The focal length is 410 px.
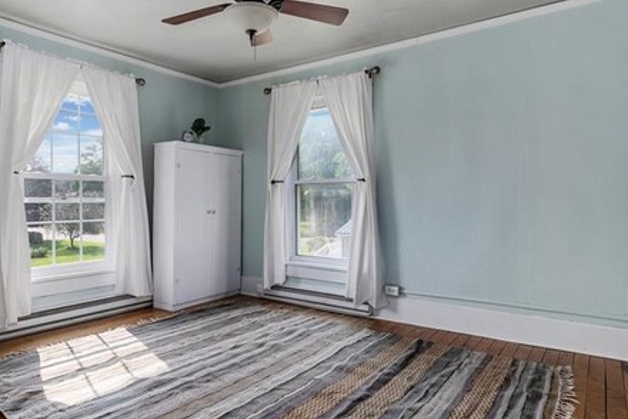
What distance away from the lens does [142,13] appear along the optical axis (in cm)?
331

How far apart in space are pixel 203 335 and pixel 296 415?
1.52m

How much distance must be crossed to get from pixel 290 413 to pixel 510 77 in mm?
3103

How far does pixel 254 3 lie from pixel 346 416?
92.0 inches

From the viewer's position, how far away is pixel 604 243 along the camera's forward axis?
3181 millimetres

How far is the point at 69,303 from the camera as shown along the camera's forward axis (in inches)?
148

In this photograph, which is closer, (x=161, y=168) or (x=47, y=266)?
(x=47, y=266)

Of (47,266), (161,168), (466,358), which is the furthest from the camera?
(161,168)

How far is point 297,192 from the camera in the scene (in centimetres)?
484

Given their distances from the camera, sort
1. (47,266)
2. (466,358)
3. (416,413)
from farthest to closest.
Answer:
(47,266) > (466,358) > (416,413)

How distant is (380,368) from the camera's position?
290cm

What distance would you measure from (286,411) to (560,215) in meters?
2.56

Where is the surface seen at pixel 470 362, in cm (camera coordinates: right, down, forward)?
(111, 109, 302)

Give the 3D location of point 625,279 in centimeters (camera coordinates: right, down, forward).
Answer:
(225, 51, 311)

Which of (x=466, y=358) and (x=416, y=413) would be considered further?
(x=466, y=358)

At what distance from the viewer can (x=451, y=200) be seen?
12.5 feet

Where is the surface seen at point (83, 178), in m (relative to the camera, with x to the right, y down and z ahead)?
(-2.27, -0.31, 3.96)

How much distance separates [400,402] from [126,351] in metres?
2.05

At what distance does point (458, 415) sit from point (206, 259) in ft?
10.4

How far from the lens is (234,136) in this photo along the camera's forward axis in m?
5.27

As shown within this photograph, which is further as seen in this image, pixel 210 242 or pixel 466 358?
pixel 210 242

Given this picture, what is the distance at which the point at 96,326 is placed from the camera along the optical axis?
371 cm

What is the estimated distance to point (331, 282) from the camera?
14.7ft
